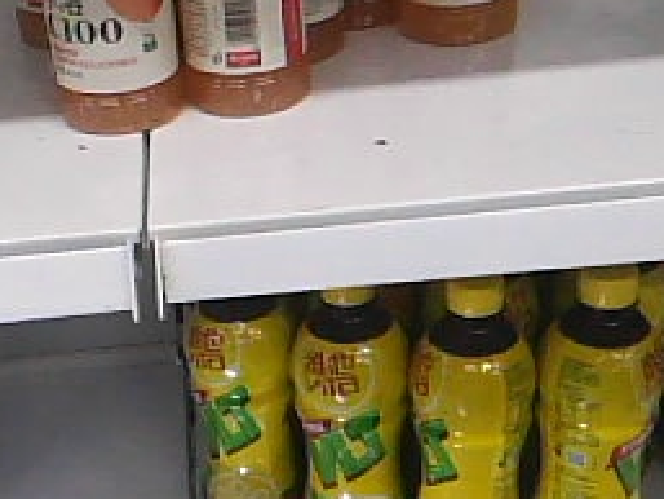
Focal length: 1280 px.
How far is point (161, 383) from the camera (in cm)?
97.6
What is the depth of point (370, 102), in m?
0.64
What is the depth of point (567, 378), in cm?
68.0
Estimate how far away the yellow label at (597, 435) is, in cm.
67.1
